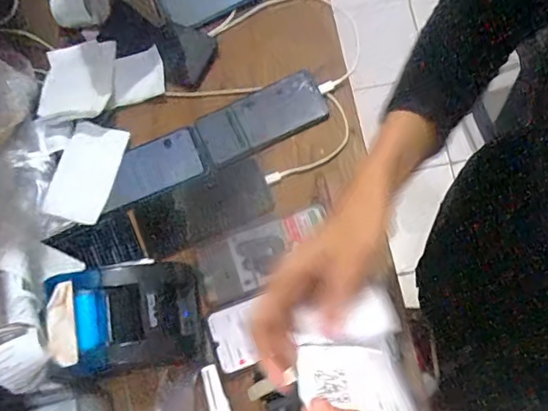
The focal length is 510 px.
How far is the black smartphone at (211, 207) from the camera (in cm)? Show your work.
Opposite edges: (141, 237), (266, 182)
Actual span parallel to the image plane ≈ 17.2 cm
Apparent span = √((266 - 141)² + (237 - 182)²) = 137 px
Distance = focal length × actual span / apparent span = 510 × 17.2 / 137 = 64.0 cm
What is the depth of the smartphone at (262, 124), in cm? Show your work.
Opposite edges: (201, 148), (322, 93)
Actual span parallel to the image plane ≈ 17.2 cm
Apparent span = √((322 - 201)² + (148 - 93)²) = 133 px
Distance = focal length × actual span / apparent span = 510 × 17.2 / 133 = 66.0 cm
